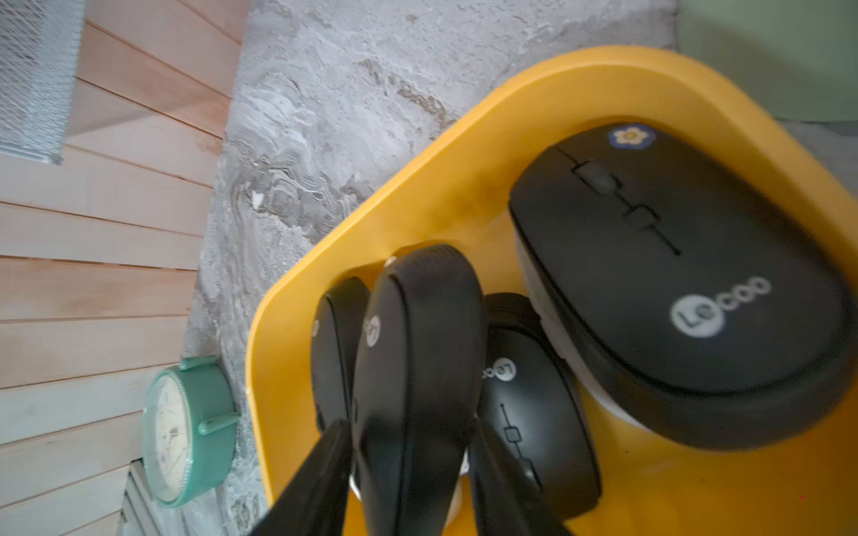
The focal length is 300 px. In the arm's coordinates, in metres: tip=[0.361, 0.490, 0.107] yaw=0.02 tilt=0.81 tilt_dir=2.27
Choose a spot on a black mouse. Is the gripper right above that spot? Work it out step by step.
Black mouse: at (418, 348)
Going straight down, the gripper lands at: (413, 434)
Error right in the picture ~ 0.010 m
Error up in the picture ~ 0.027 m
Picture right, in the arm's axes = (cos(yaw), sin(yaw)) = (cos(0.02), sin(0.02)) = (1.000, 0.020)
Picture up, in the arm's axes = (-sin(yaw), cos(yaw)) = (-0.020, 1.000)
Move = error right * picture right + error up * picture up = 0.010 * (1.000, 0.020) + 0.027 * (-0.020, 1.000) = (0.009, 0.027) m
Goal = tip + move = (0.361, 0.490) + (0.009, 0.027) = (0.370, 0.517) m
Distance to move = sqrt(0.009**2 + 0.027**2) = 0.028 m
Lined up (within 0.02 m)? 0.028 >= 0.02, so no
